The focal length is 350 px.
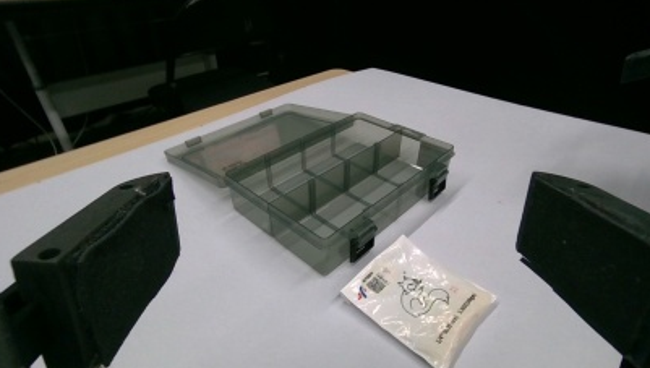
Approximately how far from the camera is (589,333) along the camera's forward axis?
23.5 cm

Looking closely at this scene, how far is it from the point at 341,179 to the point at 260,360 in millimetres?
185

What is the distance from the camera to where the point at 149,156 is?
43.0 centimetres

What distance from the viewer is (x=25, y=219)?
0.330 m

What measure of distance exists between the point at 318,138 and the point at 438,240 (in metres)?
0.175

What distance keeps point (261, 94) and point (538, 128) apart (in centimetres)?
45.9

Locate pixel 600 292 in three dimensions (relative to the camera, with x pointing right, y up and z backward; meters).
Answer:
(0.056, -0.022, -0.070)

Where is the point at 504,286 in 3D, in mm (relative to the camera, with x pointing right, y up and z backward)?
(138, -78, -268)

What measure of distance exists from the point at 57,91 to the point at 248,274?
1.589 meters

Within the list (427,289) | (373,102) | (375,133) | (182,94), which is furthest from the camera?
(182,94)

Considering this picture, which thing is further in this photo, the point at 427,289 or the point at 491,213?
the point at 491,213

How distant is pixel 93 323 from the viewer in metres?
0.060

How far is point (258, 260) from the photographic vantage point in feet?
0.956

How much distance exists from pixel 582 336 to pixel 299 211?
230 mm

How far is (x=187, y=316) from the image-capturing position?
246 mm

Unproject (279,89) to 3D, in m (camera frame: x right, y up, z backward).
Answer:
(-0.088, 0.182, -0.680)

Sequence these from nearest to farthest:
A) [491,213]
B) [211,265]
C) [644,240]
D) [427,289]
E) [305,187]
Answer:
[644,240], [427,289], [211,265], [305,187], [491,213]

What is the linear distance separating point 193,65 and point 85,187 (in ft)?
4.833

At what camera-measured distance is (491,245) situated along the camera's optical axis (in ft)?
0.997

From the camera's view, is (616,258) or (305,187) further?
(305,187)

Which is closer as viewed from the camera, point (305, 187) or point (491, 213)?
point (305, 187)

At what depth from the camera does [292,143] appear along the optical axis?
37.6 cm

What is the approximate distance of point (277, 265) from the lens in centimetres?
28.7
